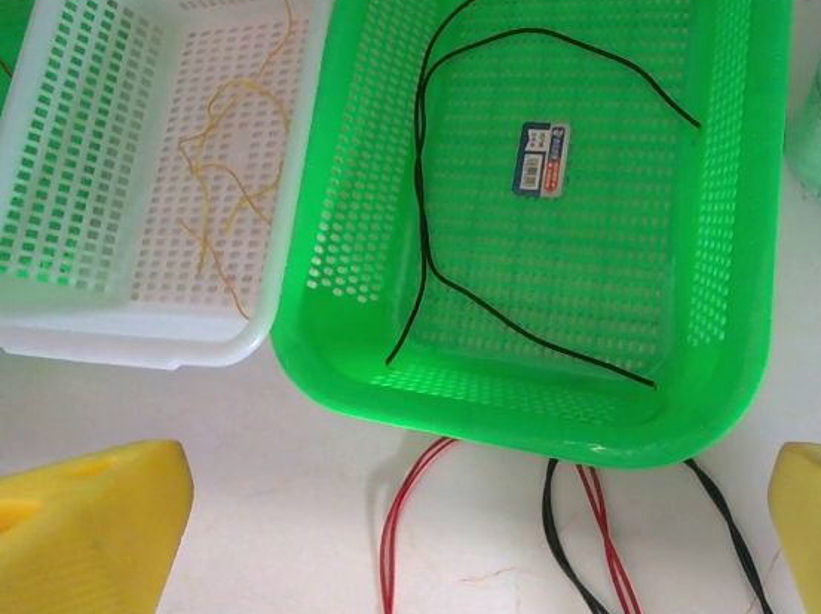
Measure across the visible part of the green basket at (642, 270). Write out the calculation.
Actual size ≈ 25.5 cm
Opposite edges: (308, 158), (776, 191)
Apparent size = √((776 − 308)² + (191 − 158)²) = 469 px
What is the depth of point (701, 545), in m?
0.331
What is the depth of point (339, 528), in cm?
39.5
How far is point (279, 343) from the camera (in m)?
0.329
